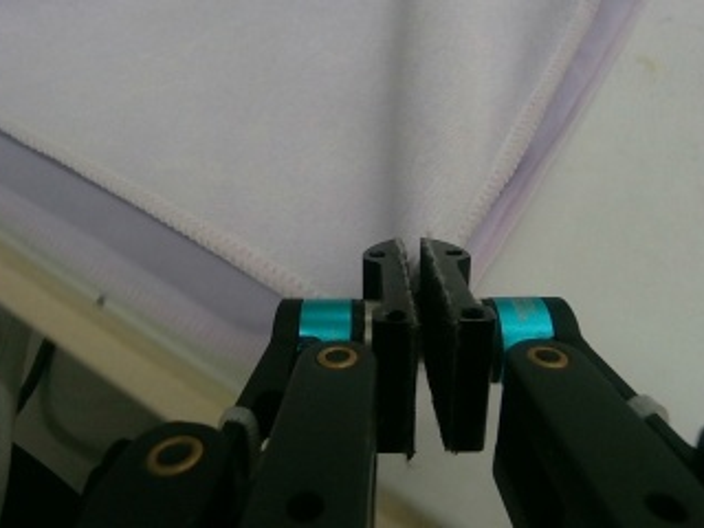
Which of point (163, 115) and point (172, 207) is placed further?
point (163, 115)

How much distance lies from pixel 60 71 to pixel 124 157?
0.064 m

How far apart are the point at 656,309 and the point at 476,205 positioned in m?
0.063

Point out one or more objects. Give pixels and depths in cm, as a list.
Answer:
- cloth (260, 122): 18.9 cm

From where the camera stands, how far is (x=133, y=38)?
0.218 meters

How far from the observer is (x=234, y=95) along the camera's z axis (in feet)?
0.641

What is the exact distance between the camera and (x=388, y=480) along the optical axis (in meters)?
0.127

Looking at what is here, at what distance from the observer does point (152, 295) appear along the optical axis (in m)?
0.159

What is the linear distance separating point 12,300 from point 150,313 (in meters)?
0.054

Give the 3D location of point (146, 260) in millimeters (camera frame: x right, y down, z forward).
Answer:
(-70, -1, 164)

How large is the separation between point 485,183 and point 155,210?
11.5 centimetres

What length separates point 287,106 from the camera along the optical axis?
19.2 centimetres

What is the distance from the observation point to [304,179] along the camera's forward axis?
175mm

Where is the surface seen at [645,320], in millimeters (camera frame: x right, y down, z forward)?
(88, 17, 141)

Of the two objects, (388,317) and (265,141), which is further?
(265,141)

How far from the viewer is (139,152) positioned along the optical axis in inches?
7.25

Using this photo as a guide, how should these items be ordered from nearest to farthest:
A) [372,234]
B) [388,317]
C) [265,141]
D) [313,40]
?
[388,317], [372,234], [265,141], [313,40]

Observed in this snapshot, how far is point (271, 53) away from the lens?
0.673 ft
